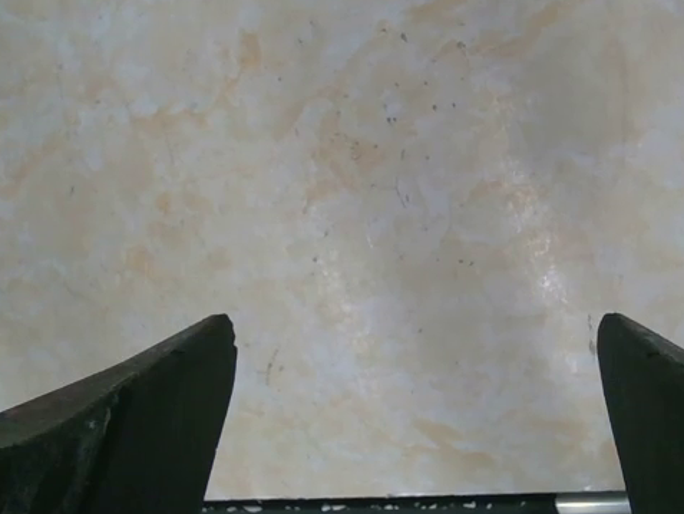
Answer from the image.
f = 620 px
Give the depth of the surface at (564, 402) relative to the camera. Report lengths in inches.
Approx. 12.6 inches
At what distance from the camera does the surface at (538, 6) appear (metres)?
Approx. 0.269 metres
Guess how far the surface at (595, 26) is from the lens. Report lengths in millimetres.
Approx. 261 millimetres
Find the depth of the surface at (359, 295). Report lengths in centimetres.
Approx. 35.6 centimetres
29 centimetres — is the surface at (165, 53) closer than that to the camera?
No
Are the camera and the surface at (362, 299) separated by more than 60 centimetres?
No
